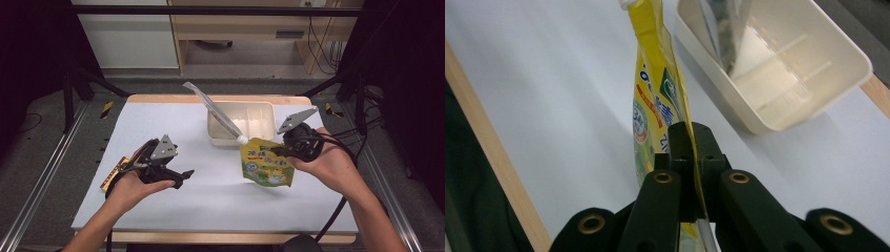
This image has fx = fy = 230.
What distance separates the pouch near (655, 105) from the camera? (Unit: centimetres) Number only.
14.9
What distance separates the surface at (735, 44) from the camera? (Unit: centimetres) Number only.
27.5
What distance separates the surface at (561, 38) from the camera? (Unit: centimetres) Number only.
33.6
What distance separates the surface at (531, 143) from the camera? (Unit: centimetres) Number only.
28.5
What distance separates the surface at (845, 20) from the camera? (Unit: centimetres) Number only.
127.8
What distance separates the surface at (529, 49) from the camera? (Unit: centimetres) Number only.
32.4
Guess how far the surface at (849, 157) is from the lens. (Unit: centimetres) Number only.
33.0
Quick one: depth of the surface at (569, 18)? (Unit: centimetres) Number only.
34.8
